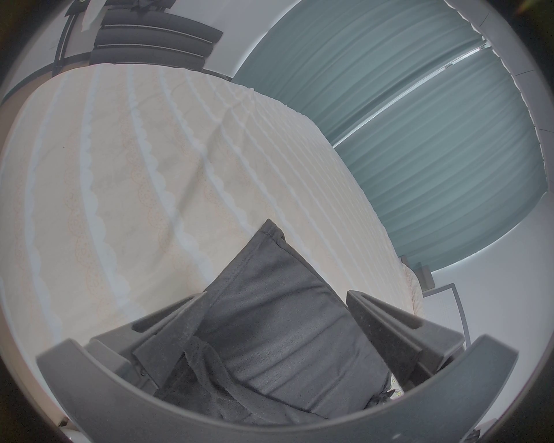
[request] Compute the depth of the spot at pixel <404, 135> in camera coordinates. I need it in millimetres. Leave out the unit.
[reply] 919
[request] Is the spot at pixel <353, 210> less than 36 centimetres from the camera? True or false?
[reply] False
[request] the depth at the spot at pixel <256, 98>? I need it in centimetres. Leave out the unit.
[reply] 48.0
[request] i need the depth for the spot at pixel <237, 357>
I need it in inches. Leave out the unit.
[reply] 4.4
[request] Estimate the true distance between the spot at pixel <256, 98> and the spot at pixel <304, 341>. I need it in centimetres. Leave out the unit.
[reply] 72.0
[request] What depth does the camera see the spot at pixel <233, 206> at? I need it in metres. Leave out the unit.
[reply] 0.199
